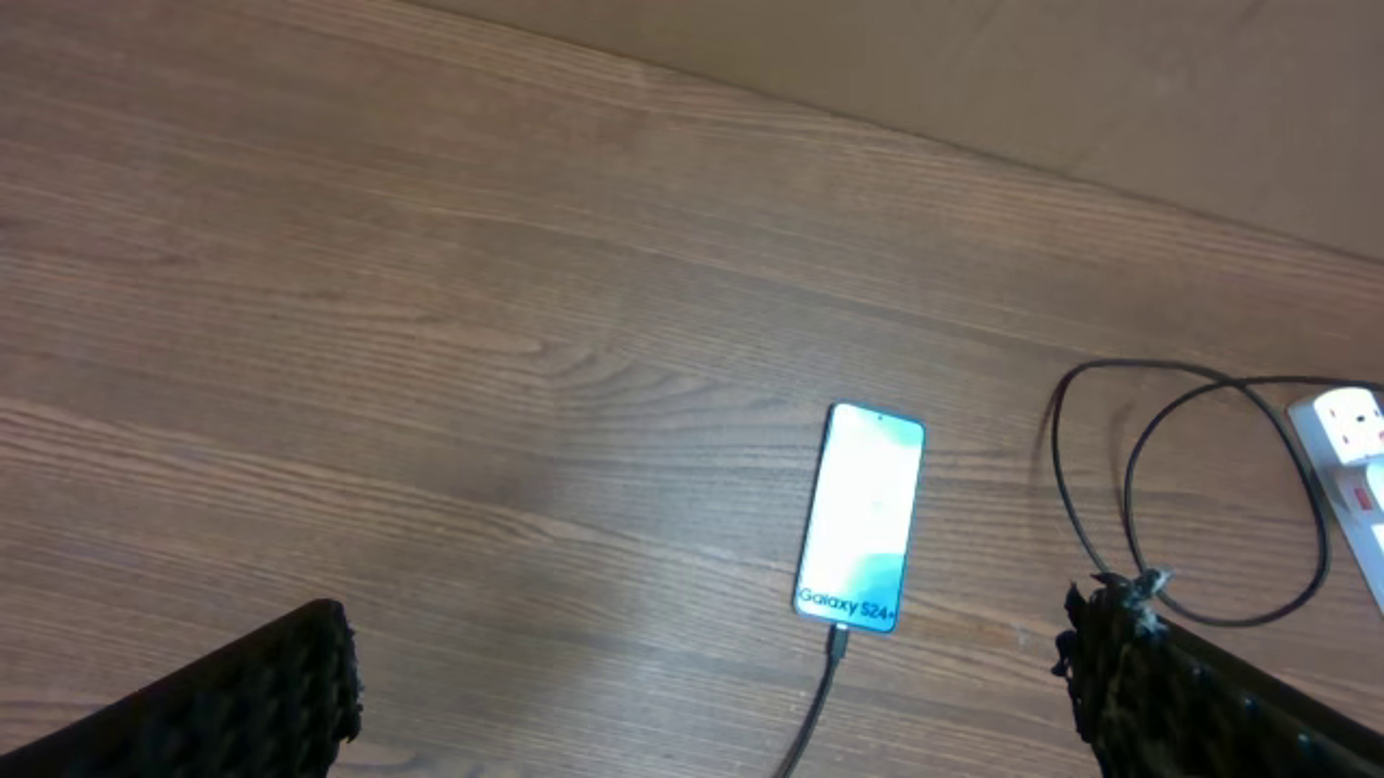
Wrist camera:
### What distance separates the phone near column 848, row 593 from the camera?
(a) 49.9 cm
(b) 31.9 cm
a

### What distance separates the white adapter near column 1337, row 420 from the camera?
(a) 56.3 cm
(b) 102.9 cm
a

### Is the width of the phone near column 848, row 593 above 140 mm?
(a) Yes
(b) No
b

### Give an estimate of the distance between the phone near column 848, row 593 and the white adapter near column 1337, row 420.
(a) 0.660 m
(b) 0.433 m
b

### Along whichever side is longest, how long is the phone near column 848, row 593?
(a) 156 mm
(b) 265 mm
a

